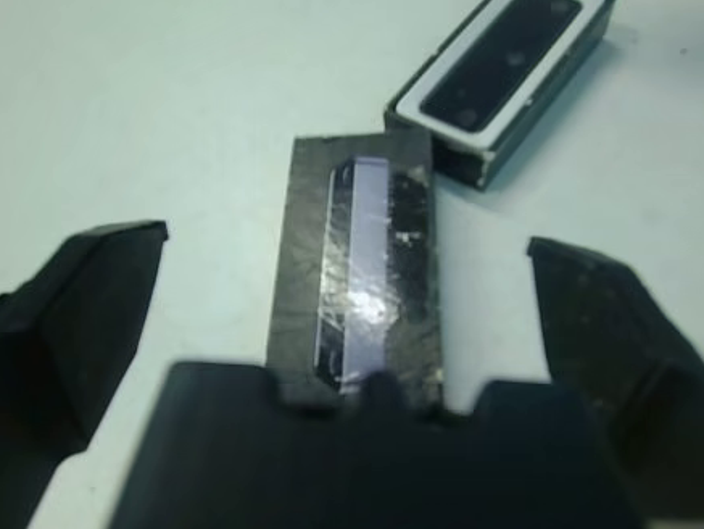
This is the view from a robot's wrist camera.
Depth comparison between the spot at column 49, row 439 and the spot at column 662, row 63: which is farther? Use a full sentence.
When the spot at column 49, row 439 and the spot at column 662, row 63 are compared by camera distance, the farther is the spot at column 662, row 63.
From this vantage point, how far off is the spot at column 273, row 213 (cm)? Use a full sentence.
Seen from the camera, the spot at column 273, row 213 lies at a depth of 19.7 cm.
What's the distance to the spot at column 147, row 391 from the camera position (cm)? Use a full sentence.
Measured from the camera, the spot at column 147, row 391 is 16.7 cm away.
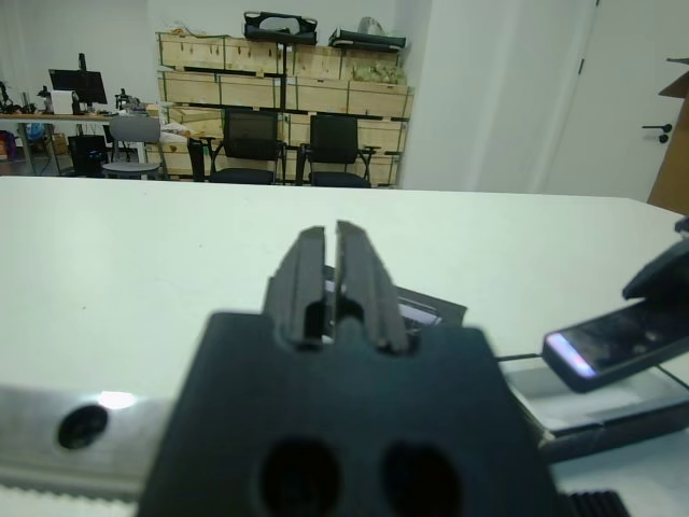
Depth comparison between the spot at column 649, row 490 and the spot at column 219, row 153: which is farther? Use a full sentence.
When the spot at column 649, row 490 and the spot at column 219, row 153 are compared by camera distance, the farther is the spot at column 219, row 153.
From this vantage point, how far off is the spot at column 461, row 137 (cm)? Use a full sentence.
Seen from the camera, the spot at column 461, row 137 lies at a depth of 267.9 cm.
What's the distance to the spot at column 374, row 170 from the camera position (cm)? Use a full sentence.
Measured from the camera, the spot at column 374, row 170 is 289.0 cm away.
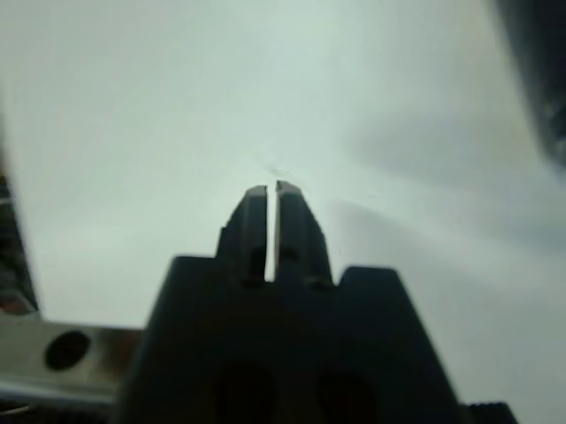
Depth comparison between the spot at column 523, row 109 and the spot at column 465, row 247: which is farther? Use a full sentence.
When the spot at column 523, row 109 and the spot at column 465, row 247 are compared by camera distance, the farther is the spot at column 465, row 247.
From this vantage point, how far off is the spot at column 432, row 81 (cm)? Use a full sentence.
Seen from the camera, the spot at column 432, row 81 lies at a depth of 11.5 cm.
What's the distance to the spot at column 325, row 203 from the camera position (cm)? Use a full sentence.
Measured from the camera, the spot at column 325, row 203 is 15.9 cm away.
